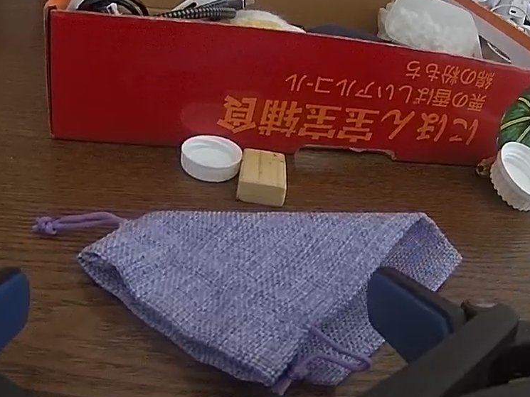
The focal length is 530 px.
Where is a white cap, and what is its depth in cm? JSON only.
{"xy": [211, 158], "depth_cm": 25.7}
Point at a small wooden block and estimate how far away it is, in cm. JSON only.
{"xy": [263, 168], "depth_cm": 25.0}
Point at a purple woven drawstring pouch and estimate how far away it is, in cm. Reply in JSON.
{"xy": [259, 293], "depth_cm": 16.8}
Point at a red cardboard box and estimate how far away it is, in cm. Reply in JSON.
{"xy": [124, 79], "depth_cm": 25.6}
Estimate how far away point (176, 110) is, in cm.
26.7
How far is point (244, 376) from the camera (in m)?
0.148
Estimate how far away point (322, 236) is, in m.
0.187
